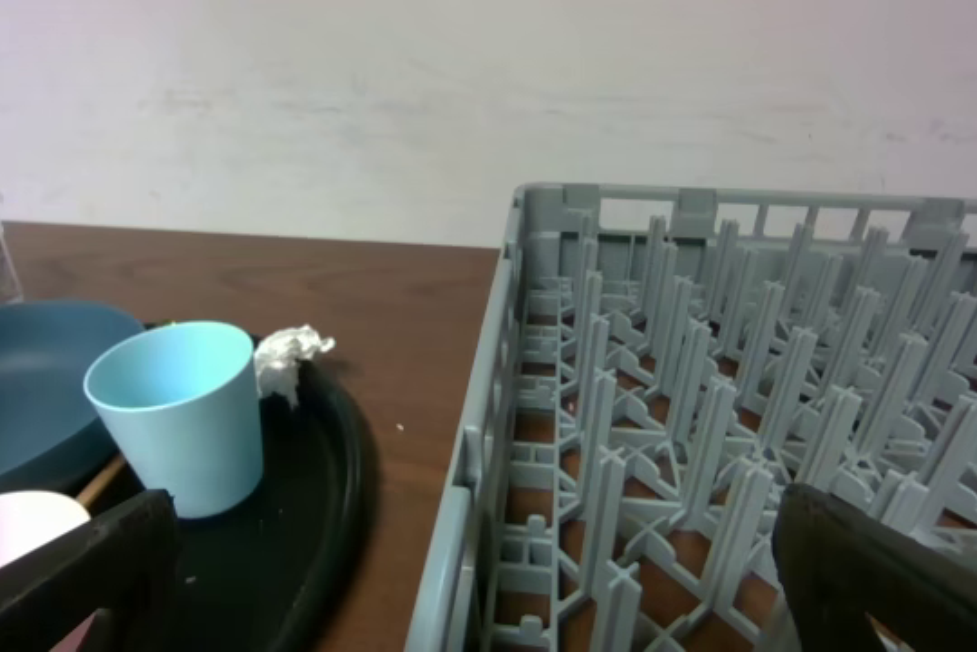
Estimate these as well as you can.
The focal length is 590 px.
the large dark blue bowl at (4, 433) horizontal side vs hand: left
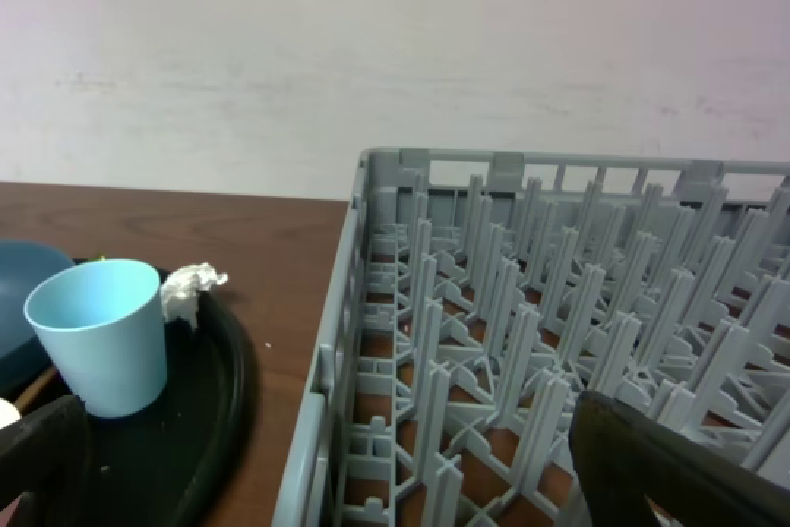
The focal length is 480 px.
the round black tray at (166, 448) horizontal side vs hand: left
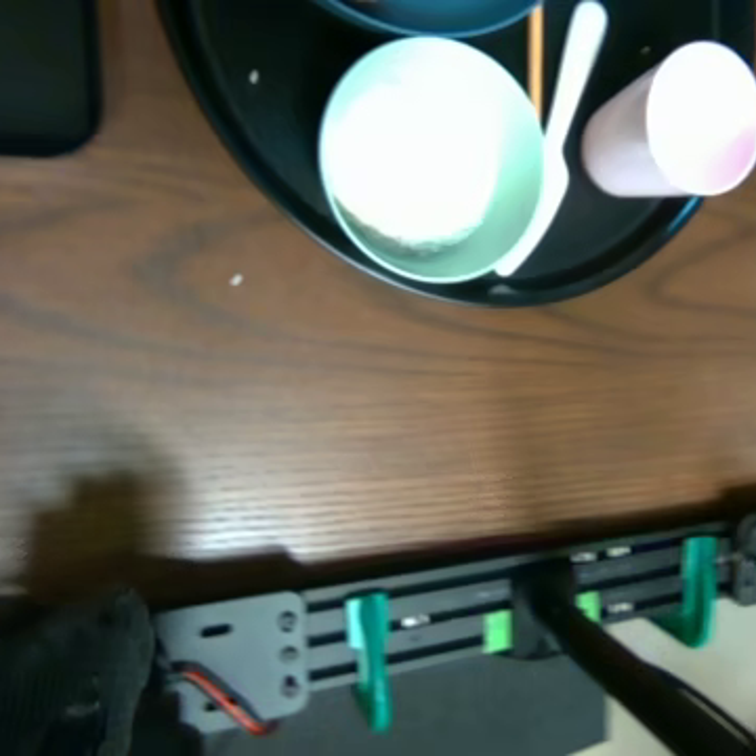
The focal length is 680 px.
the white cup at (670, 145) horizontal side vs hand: right
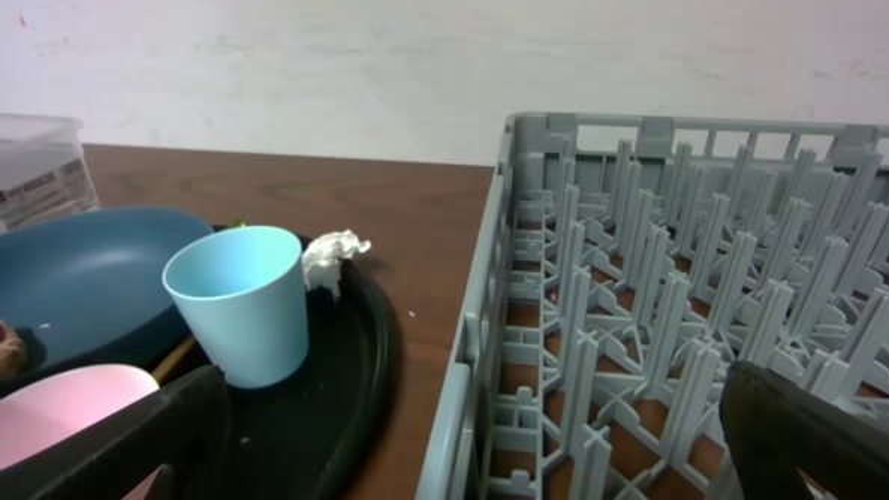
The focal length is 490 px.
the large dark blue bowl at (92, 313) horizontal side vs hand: left
